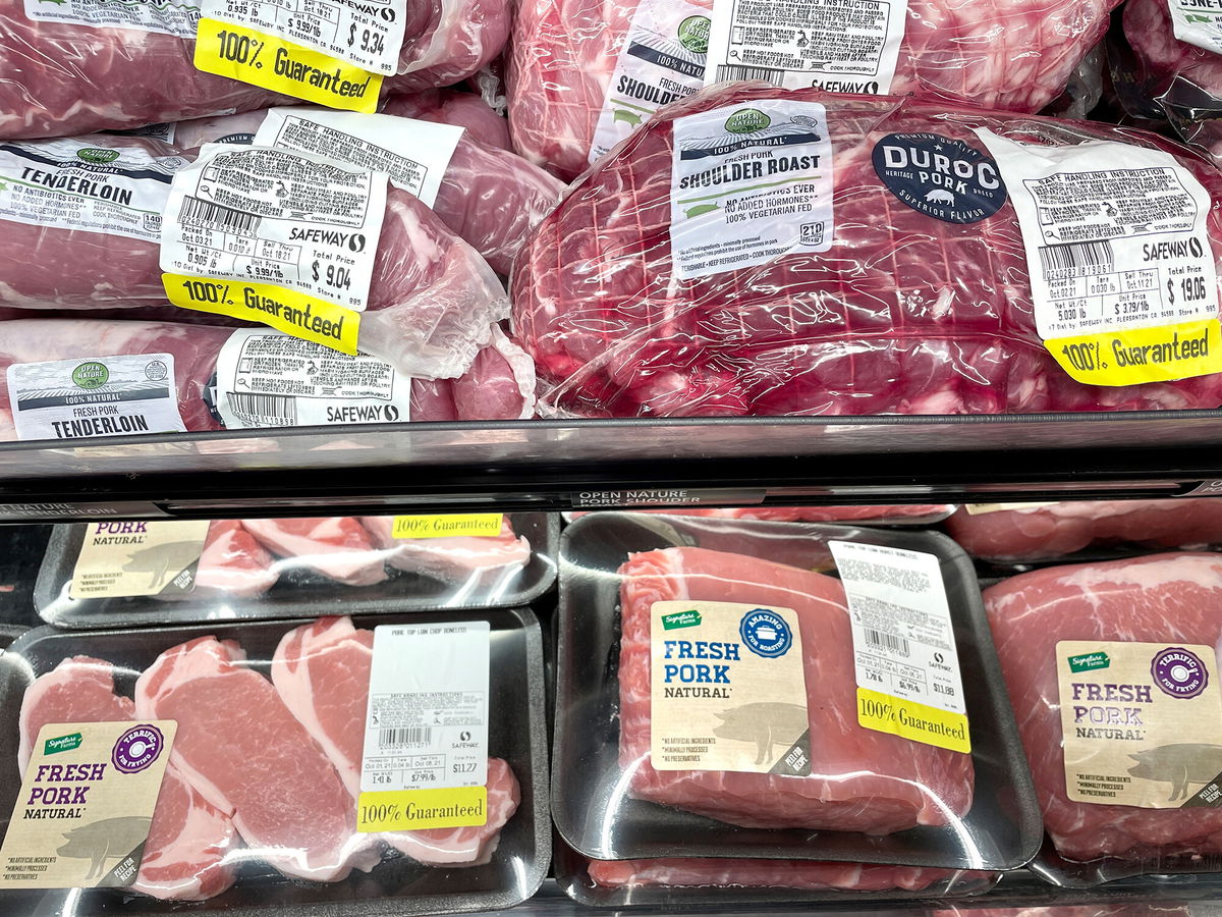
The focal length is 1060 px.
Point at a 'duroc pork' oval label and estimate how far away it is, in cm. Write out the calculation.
Pixel: (940, 176)
Edge pixels: (874, 151), (1004, 202)
Size in pixels = √((1004 − 874)² + (202 − 151)²) = 140 px
Real size ≈ 5.1 cm
Depth = focal length × real size ÷ size in pixels = 1060 × 5.1 ÷ 140 = 38.6 cm
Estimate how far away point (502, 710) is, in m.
0.491
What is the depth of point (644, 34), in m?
0.432
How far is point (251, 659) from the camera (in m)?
0.503
